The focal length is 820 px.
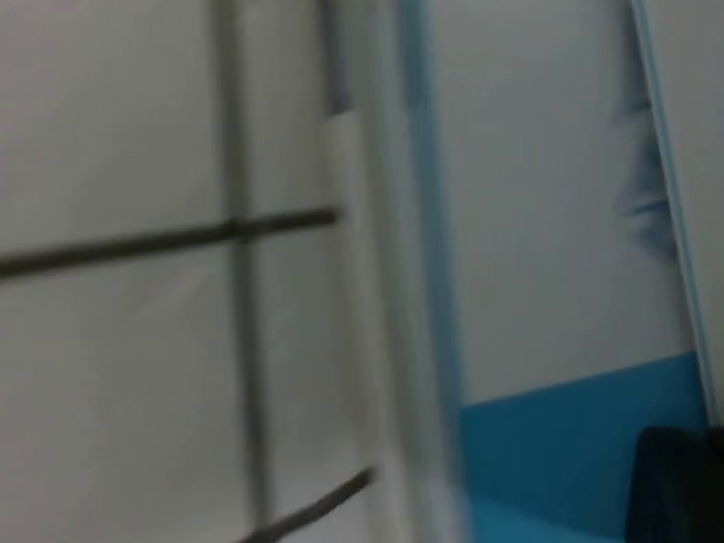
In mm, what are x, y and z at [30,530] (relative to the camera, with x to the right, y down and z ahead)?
(-49, 38, 122)

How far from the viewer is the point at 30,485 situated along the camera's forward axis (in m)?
0.122

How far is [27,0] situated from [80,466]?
0.072m

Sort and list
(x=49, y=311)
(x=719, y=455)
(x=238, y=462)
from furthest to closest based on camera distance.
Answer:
(x=238, y=462) → (x=49, y=311) → (x=719, y=455)

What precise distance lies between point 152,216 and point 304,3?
0.197 ft

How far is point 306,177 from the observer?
167 mm

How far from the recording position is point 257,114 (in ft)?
0.523

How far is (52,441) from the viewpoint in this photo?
12.5 centimetres

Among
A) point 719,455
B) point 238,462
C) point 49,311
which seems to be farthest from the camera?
point 238,462

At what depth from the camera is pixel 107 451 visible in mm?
131

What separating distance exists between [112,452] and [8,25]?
68 millimetres

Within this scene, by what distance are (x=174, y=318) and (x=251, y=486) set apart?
34 millimetres

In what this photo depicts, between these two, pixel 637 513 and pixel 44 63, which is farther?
pixel 44 63

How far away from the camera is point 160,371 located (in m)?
0.139

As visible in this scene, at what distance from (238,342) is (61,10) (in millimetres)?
63

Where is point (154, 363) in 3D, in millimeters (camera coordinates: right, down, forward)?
(-35, 15, 138)

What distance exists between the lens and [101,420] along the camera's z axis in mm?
131

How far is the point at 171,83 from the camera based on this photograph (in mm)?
146

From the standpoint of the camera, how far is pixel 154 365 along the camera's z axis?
0.454 feet

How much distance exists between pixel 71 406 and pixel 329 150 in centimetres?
7.5

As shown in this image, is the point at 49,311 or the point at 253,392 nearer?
the point at 49,311

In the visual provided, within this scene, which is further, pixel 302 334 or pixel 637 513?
pixel 302 334

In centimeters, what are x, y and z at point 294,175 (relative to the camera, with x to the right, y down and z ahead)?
(-1.4, -1.9, 16.4)
